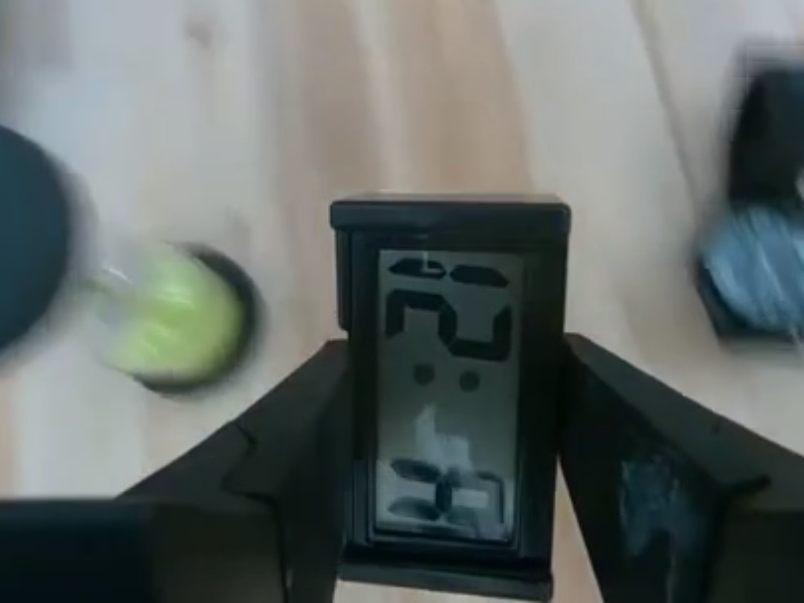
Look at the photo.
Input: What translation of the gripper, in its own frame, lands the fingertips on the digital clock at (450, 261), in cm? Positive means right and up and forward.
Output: [-0.2, 2.0, -0.3]
